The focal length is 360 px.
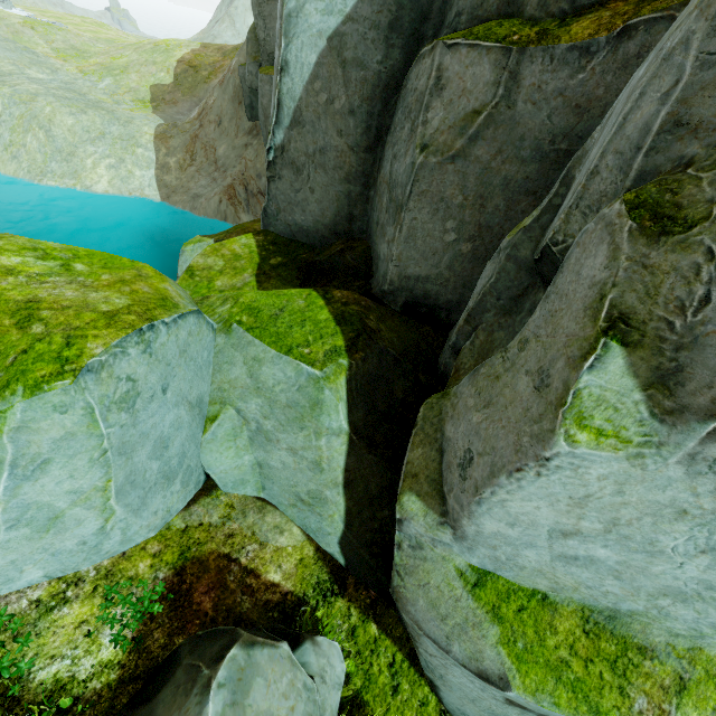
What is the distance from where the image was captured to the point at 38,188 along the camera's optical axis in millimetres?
23547

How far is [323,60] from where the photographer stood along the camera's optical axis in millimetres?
5500

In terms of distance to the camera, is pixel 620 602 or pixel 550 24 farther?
pixel 550 24

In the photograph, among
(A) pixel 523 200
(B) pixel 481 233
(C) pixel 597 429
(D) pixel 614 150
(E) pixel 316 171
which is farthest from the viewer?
(E) pixel 316 171

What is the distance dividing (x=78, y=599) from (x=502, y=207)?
6192 millimetres

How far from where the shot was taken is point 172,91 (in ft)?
99.6

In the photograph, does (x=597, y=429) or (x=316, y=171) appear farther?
(x=316, y=171)

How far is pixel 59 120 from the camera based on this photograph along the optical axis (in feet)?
80.0

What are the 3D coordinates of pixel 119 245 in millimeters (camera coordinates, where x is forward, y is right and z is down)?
(23781, -15867, -7469)

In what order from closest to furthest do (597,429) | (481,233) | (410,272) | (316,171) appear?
(597,429) → (481,233) → (410,272) → (316,171)

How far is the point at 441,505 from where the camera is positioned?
3.10m

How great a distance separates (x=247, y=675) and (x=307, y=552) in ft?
6.28

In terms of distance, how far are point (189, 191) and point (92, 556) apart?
2715 centimetres

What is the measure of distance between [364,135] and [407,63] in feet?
3.70

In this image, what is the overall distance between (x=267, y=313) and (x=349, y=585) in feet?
10.8

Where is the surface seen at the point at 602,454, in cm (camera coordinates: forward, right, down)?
(204, 139, 55)

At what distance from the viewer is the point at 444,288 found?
572 centimetres

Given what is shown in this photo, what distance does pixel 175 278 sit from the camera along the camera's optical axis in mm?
24734

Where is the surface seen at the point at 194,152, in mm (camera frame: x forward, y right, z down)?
(25625, -11731, -14694)

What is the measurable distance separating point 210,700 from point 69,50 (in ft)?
160

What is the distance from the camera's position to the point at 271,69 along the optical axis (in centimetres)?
2111

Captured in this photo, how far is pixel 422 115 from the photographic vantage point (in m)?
4.59

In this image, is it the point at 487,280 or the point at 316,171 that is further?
the point at 316,171
